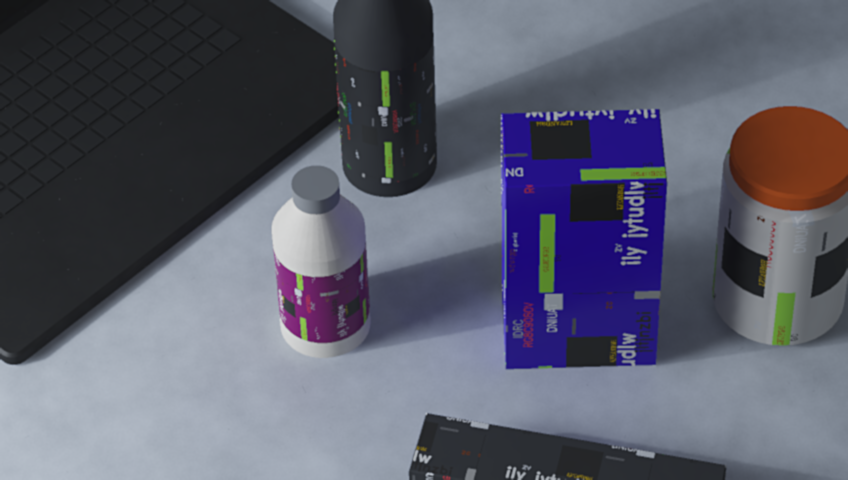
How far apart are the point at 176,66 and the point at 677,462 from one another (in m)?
0.500

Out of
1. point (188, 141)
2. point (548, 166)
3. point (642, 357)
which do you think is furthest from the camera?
point (188, 141)

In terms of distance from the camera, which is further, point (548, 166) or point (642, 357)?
point (642, 357)

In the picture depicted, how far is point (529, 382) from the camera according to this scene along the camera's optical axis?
1836 mm

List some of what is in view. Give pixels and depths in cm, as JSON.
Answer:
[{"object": "jar", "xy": [783, 226], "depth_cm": 175.8}]

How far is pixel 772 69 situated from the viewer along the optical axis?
2019 millimetres

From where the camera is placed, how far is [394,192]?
76.45 inches

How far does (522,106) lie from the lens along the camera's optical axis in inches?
78.73

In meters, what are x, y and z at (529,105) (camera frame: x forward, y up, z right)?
(2.000, 0.095, 0.074)

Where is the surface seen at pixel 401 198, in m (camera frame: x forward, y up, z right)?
(1.944, 0.028, -0.015)

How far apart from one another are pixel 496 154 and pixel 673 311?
184 millimetres

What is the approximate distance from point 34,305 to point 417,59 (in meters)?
0.300

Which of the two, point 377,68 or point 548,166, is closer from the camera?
point 548,166

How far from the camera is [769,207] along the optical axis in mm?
1757

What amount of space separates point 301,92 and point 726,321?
0.353 metres

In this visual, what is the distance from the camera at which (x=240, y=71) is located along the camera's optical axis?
2012 millimetres

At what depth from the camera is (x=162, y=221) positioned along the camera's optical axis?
6.296ft

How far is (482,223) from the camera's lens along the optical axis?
6.324 feet
